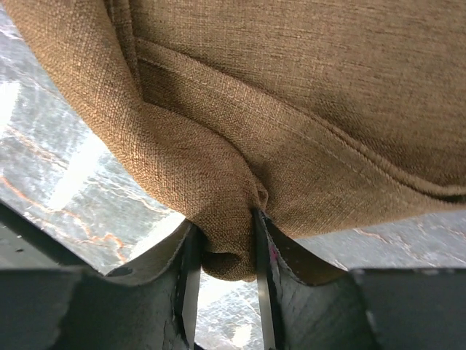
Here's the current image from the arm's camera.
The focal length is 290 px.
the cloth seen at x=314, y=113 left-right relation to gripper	Right
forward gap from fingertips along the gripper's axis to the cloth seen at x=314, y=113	0.8 inches
